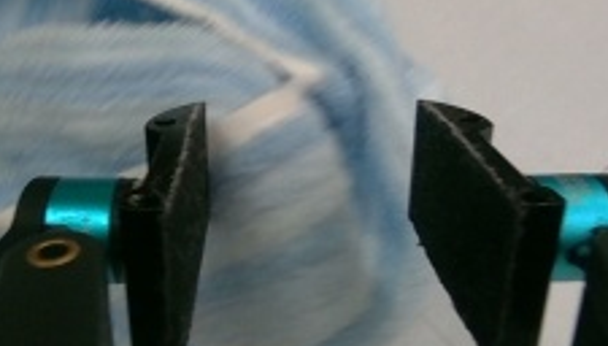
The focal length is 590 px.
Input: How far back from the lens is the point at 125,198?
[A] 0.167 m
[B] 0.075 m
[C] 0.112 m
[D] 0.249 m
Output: [B] 0.075 m
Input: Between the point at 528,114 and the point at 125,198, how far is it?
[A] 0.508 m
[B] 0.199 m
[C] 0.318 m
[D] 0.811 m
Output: [B] 0.199 m
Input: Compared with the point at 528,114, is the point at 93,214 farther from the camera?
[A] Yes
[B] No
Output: [B] No
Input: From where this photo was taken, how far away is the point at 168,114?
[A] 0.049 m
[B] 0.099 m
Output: [B] 0.099 m
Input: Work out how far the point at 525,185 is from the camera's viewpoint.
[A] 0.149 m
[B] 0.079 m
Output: [B] 0.079 m
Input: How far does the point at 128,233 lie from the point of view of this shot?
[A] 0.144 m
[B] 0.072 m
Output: [B] 0.072 m
